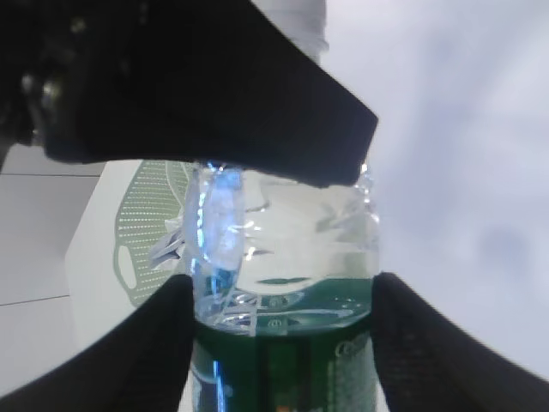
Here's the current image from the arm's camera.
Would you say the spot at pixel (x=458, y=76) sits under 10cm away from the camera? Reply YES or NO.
NO
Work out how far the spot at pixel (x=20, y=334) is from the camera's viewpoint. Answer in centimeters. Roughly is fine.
That's 102cm.
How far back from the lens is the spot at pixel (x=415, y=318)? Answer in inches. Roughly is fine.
Around 4in.
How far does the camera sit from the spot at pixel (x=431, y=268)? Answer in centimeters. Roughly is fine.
Its depth is about 34cm.
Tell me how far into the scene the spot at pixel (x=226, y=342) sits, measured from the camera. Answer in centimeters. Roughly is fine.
It's about 11cm away.
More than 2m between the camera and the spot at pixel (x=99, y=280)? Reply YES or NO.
NO
